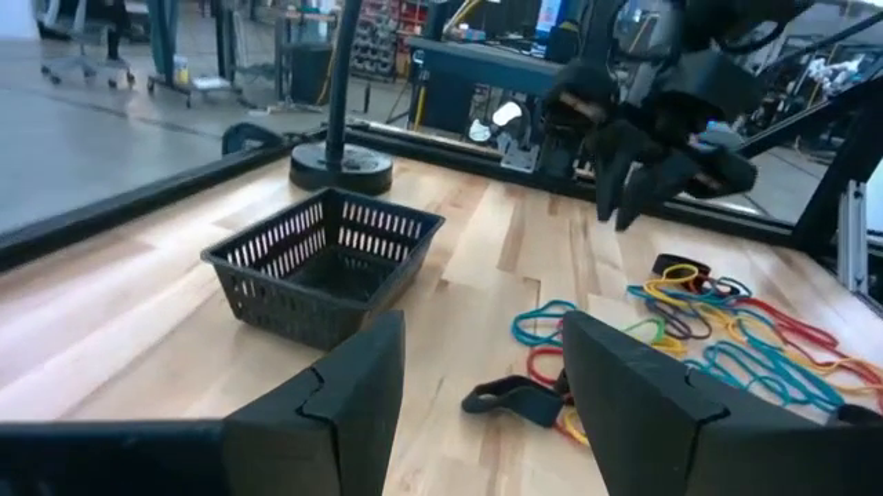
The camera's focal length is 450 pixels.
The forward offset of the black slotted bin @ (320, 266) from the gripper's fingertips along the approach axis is 0.250 meters.
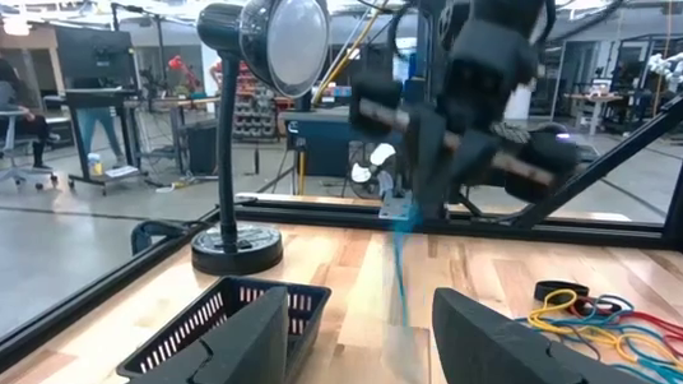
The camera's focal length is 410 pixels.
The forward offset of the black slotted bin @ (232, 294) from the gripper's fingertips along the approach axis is 0.262 meters.
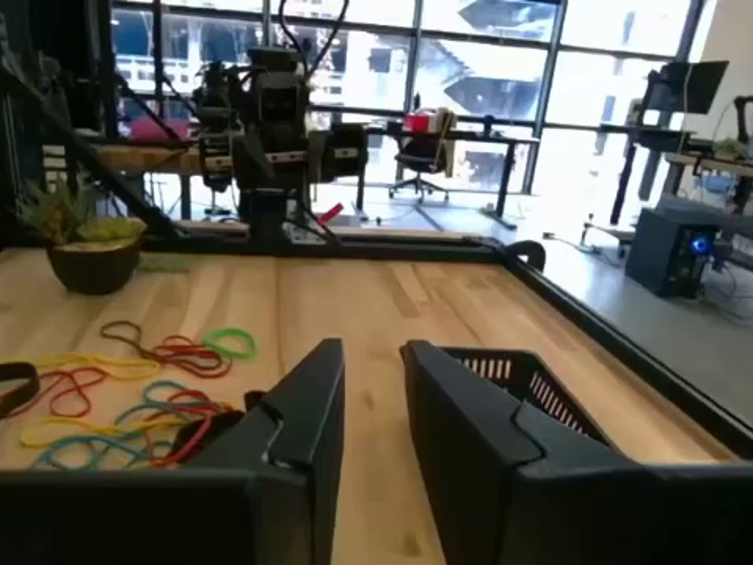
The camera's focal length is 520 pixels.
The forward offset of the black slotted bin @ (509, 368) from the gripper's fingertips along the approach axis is 0.263 meters.
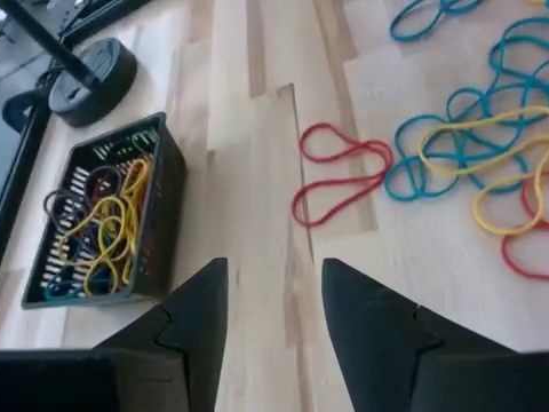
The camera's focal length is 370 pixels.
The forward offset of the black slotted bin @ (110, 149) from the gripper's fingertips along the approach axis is 0.239 meters.
